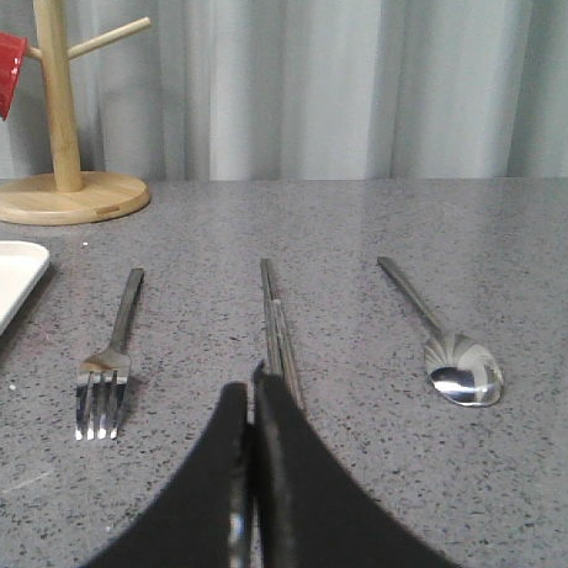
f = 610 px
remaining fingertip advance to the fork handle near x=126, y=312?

Approx. 23.7 centimeters.

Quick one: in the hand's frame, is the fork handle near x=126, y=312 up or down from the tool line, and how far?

Go 9.0 centimeters down.

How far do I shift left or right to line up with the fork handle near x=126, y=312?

It comes to 7.6 centimeters to the left.

